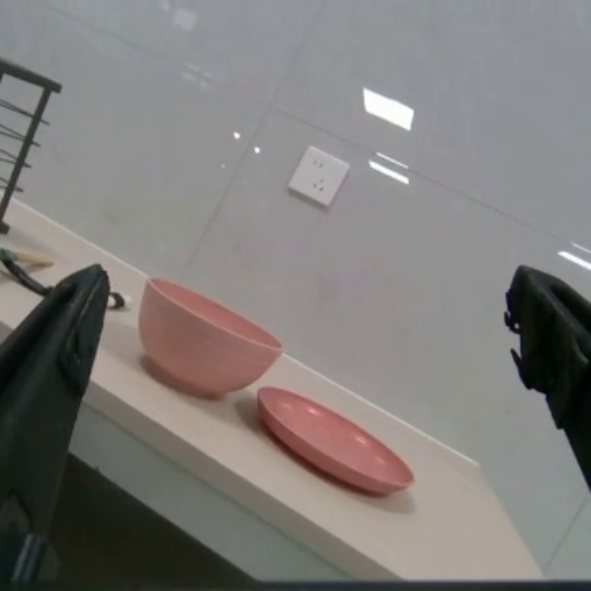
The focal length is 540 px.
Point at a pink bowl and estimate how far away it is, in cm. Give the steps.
Location: (210, 352)
Edge pixels: (140, 317), (259, 376)
Apparent size = sqrt((259 - 140)^2 + (376 - 317)^2) = 133 px
Real size: about 11.8 cm
Depth = focal length * real size / apparent size = 540 * 11.8 / 133 = 47.9 cm
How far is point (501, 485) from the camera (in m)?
0.87
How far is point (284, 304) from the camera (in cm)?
98.0
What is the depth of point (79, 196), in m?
1.11
